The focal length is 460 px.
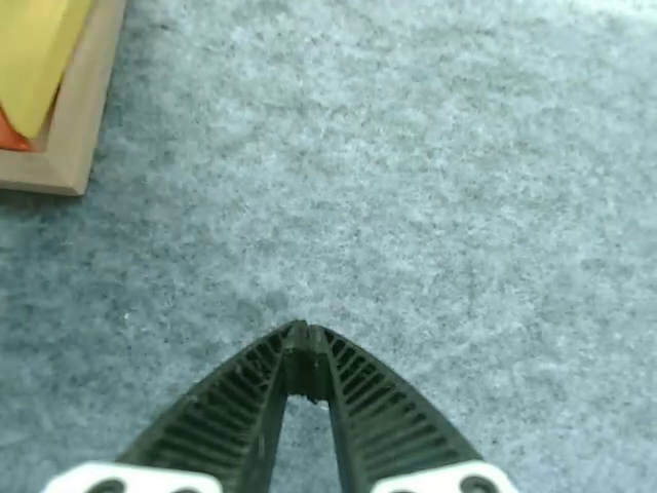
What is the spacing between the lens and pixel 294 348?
0.366ft

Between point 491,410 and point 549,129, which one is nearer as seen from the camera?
point 491,410

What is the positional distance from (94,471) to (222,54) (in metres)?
0.133

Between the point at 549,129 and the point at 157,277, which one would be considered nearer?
the point at 157,277

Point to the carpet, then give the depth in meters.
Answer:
[462,154], 0.161 meters

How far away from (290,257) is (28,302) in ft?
0.251

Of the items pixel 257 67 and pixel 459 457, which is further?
pixel 257 67

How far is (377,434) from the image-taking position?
87mm

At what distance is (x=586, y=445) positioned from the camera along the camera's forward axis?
0.144 m

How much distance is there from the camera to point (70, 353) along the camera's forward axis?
13.3 centimetres

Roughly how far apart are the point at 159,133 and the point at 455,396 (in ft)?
0.412

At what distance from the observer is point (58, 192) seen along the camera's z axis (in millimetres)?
138

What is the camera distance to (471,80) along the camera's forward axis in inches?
6.59

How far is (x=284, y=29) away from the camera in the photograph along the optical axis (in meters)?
0.163

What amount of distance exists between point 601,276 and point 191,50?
158mm

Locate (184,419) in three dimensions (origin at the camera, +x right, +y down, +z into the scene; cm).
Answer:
(-2.9, 3.2, 8.7)

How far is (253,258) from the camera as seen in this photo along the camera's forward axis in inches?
5.69

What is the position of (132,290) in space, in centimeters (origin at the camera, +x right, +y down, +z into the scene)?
(-6.2, 1.3, 13.9)
